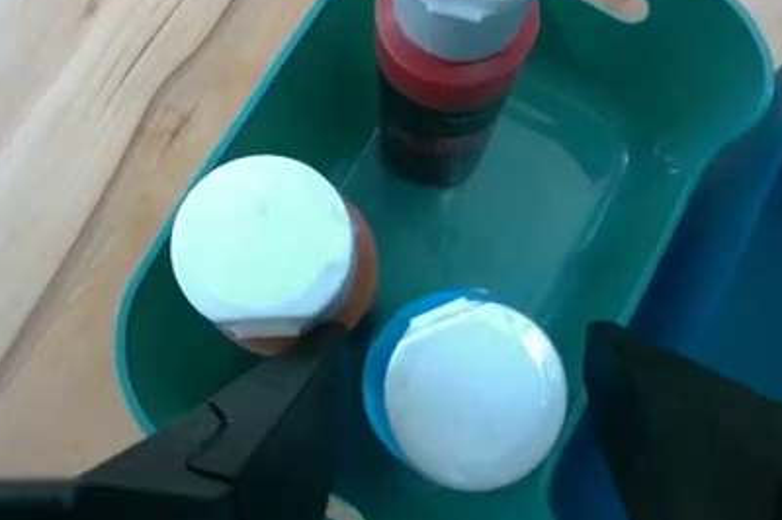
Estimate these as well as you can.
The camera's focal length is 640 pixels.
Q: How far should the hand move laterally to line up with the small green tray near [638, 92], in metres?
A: 0.058m to the right
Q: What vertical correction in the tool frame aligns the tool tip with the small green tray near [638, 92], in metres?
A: 0.031m up
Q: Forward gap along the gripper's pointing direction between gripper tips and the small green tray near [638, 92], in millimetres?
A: roughly 97mm
